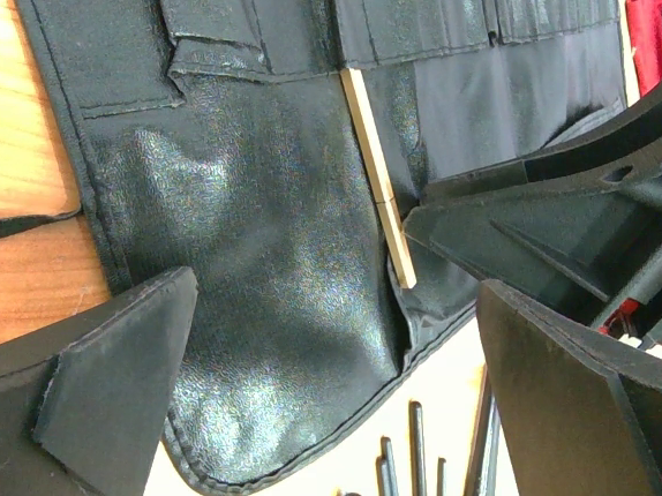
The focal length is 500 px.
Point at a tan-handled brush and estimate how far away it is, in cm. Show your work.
Pixel: (355, 91)
Endpoints: (349, 69), (408, 287)
Size in pixels = √((408 − 349)² + (287 − 69)²) = 226 px
True size ≈ 9.4 cm
Depth = focal length × true size ÷ size in pixels = 500 × 9.4 ÷ 226 = 20.8 cm
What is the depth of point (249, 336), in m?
0.169
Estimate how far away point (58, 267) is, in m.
0.128
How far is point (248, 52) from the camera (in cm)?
16.4
